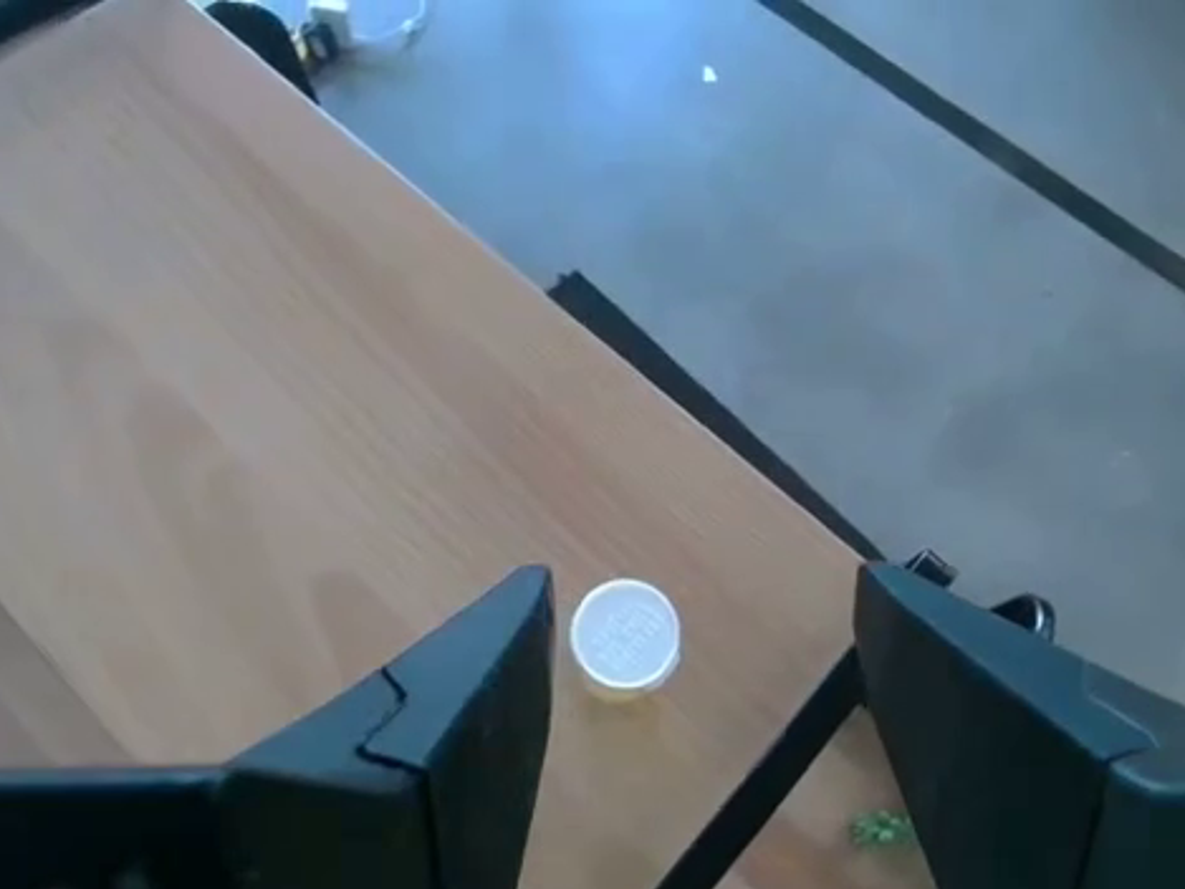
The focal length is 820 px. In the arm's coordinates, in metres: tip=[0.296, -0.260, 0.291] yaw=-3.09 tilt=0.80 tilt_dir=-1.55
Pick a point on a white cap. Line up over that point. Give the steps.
White cap: at (627, 622)
Spot straight below the gripper: (655, 735)
Gap right in the image ≈ -0.010 m
Gap up in the image ≈ 0.019 m
Image right, in the arm's axes = (cos(yaw), sin(yaw)) = (cos(-3.09), sin(-3.09)) = (-0.999, -0.052)
Image up, in the arm's axes = (-sin(yaw), cos(yaw)) = (0.052, -0.999)
Move = gap right × image right + gap up × image up = -0.010 × (-0.999, -0.052) + 0.019 × (0.052, -0.999) = (0.011, -0.018) m
Target = tip + move = (0.296, -0.260) + (0.011, -0.018) = (0.307, -0.278) m
Length of the move = √(0.011² + (-0.018)²) = 0.021 m
Already lined up (within 0.02 m)? 0.021 ≥ 0.02, so no
